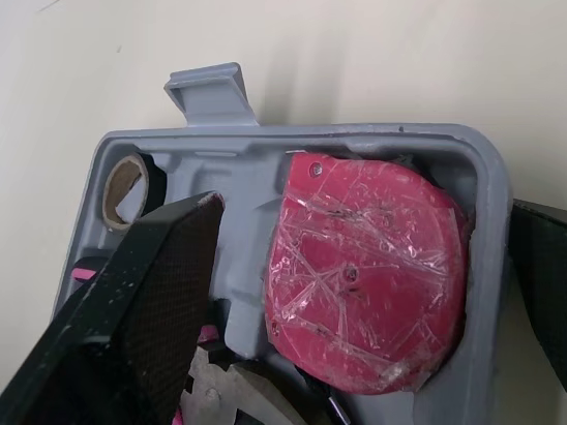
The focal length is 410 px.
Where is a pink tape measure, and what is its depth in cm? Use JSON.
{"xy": [362, 271], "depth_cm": 10.0}
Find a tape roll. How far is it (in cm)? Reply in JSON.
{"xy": [127, 188], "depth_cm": 19.9}
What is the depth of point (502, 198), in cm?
8.8
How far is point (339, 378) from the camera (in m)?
0.097
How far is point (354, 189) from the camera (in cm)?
10.6
